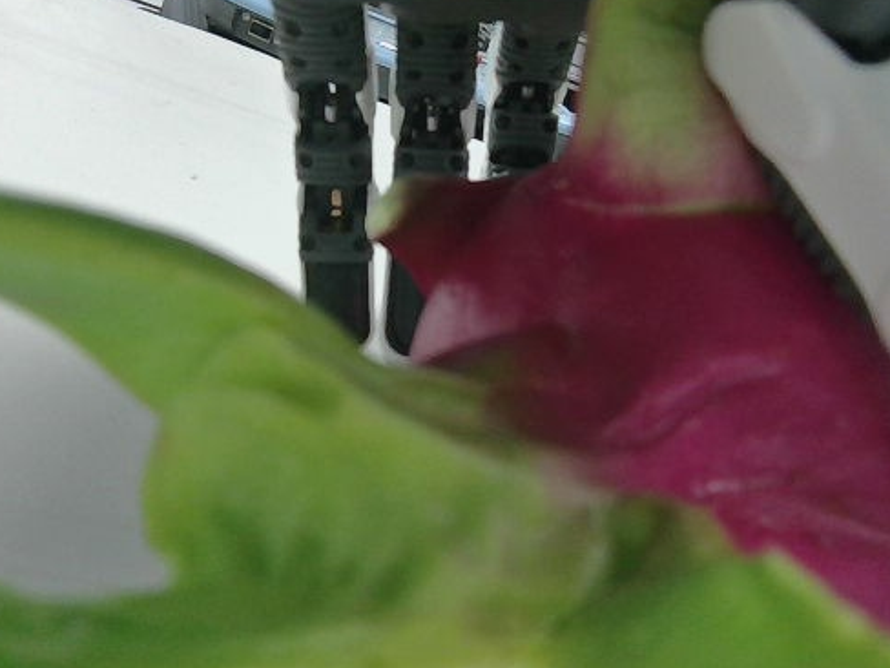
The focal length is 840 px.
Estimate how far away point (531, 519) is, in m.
0.088
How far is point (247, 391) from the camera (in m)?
0.091
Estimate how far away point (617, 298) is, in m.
0.095
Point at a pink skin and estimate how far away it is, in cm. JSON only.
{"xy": [679, 349], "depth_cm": 8.9}
